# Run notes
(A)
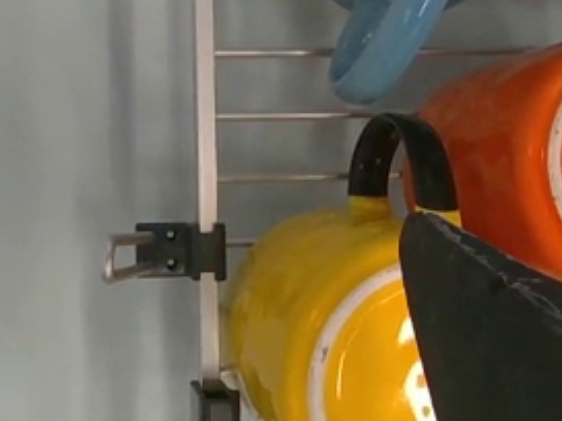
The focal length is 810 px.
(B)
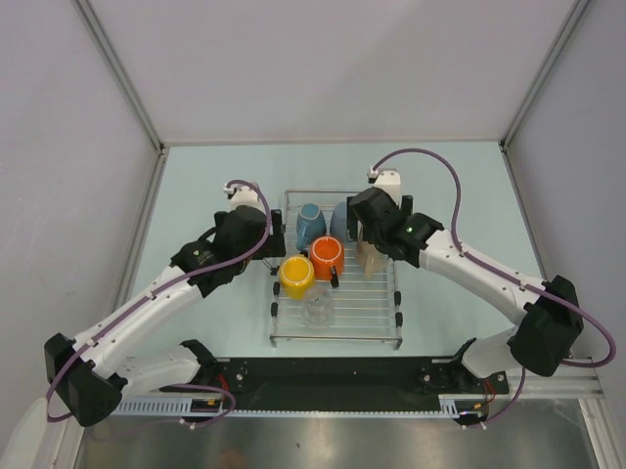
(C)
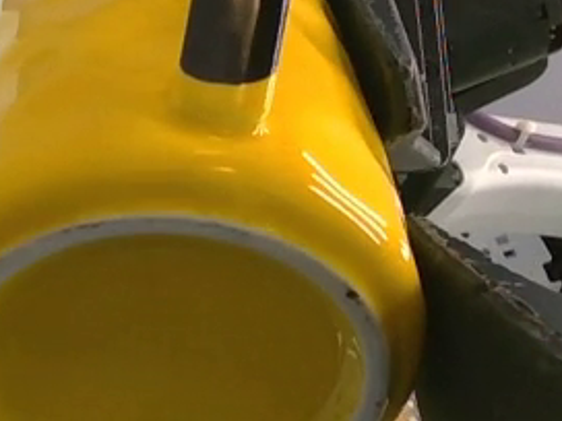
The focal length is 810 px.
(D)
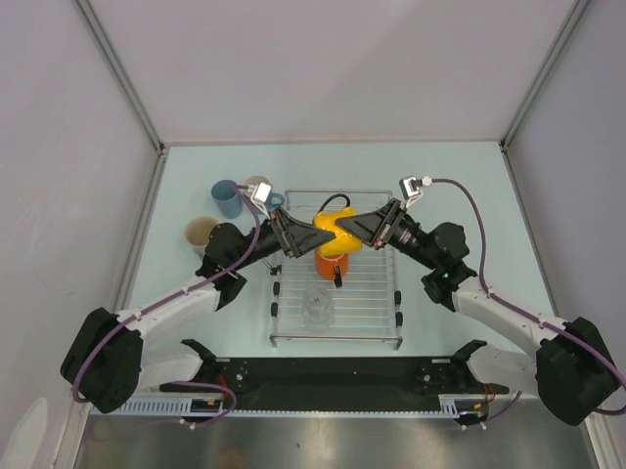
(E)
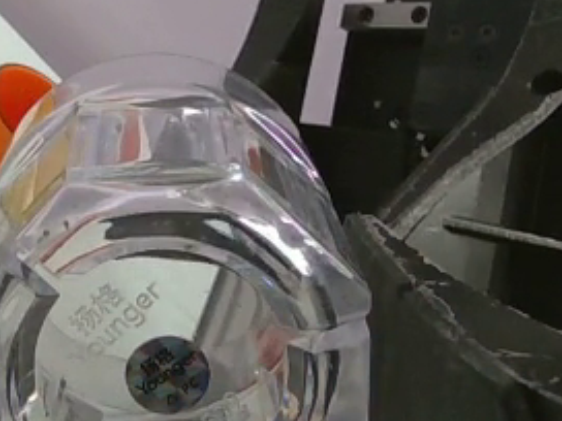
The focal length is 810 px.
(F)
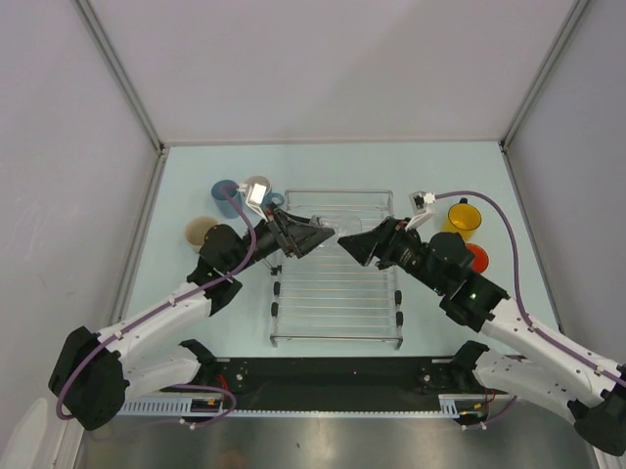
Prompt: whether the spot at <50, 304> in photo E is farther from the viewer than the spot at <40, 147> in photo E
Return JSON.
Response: {"result": false}

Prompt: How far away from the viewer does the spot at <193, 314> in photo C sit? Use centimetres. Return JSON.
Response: {"result_cm": 12.0}

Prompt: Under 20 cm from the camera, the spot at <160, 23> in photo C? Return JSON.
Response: {"result": true}

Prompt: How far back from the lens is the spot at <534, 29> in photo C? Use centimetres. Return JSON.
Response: {"result_cm": 30.5}

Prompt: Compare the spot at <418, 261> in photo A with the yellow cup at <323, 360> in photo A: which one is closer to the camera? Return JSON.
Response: {"result": "spot at <418, 261> in photo A"}

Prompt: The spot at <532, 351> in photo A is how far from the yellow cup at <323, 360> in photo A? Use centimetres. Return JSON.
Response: {"result_cm": 11.9}

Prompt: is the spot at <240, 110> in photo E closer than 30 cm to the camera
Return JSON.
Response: {"result": true}

